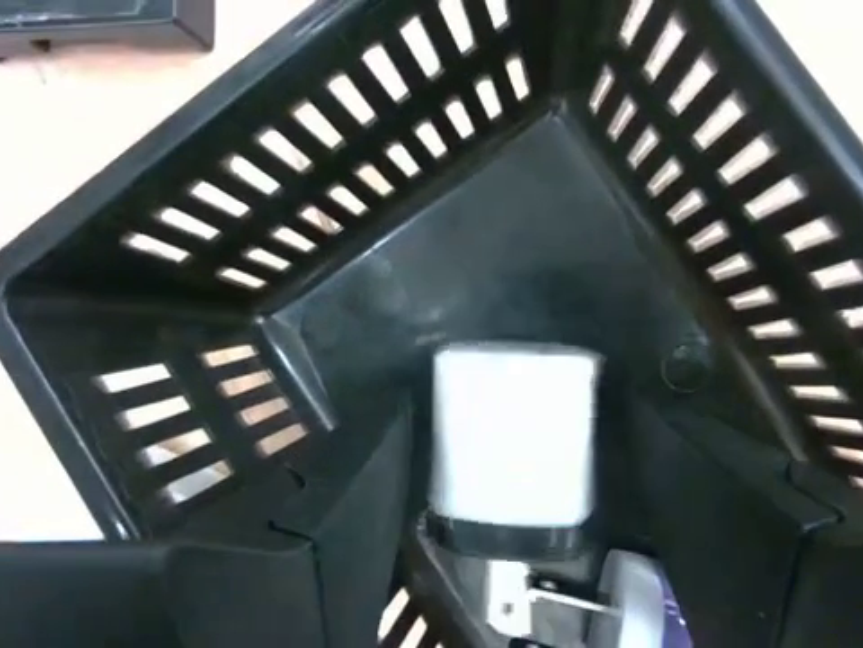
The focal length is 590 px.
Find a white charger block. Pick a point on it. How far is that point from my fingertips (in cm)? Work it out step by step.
Where the fingertips would meet: pixel (533, 423), depth ≈ 10.9 cm
White charger block: pixel (511, 474), depth ≈ 9.7 cm
Ahead = object depth - fingertip depth = 9.7 - 10.9 = -1.2 cm
Right of the fingertips ≈ -0.5 cm
Down from the fingertips ≈ 0.6 cm
Total distance = √(ahead² + right² + down²) = √((-1.2)² + (-0.5)² + 0.6²) = 1.4 cm
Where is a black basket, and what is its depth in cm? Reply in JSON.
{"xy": [569, 171], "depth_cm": 12.6}
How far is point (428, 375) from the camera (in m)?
0.13
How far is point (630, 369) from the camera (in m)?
0.12
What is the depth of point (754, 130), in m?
0.08
